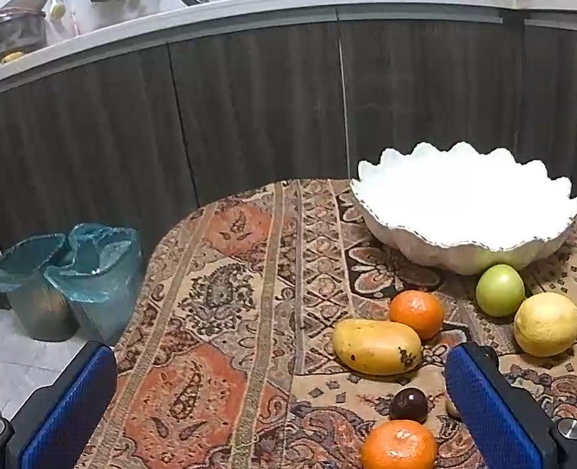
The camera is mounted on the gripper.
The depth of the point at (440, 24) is 76.5 centimetres.
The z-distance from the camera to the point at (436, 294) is 37.7 centimetres.
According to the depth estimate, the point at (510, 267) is 32.8 centimetres from the camera.
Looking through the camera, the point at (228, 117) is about 91.9 centimetres away.
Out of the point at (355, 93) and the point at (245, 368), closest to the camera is the point at (245, 368).
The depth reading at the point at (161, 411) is 27.8 centimetres.
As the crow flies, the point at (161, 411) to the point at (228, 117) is 76.6 centimetres.
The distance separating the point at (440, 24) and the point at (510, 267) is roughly 68.2 centimetres.
